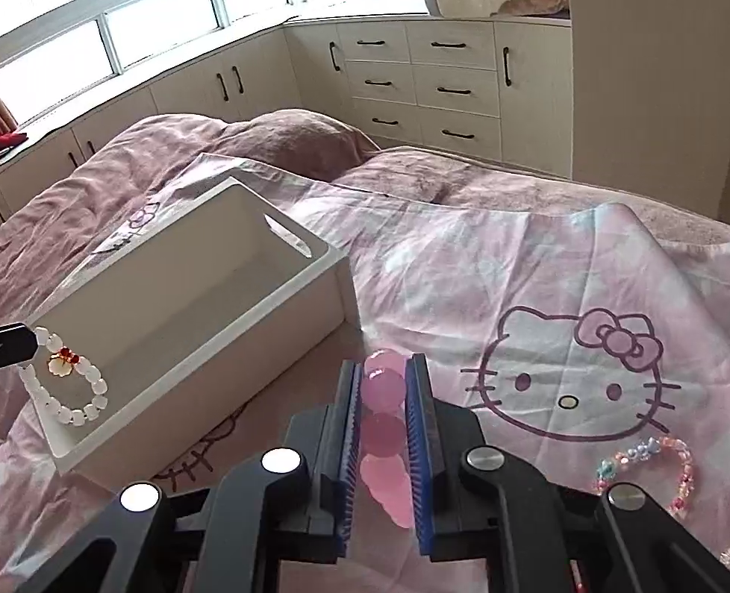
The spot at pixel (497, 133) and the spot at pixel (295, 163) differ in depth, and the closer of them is the spot at pixel (295, 163).
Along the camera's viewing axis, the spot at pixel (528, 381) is three hundred forty-six millimetres out.
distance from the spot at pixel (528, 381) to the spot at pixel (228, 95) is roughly one thousand eight hundred fifty-eight millimetres
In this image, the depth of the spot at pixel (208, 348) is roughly three hundred twenty-six millimetres.
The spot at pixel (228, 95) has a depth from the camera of one thousand seven hundred eighty-four millimetres.
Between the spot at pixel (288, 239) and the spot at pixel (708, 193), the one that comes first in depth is the spot at pixel (288, 239).
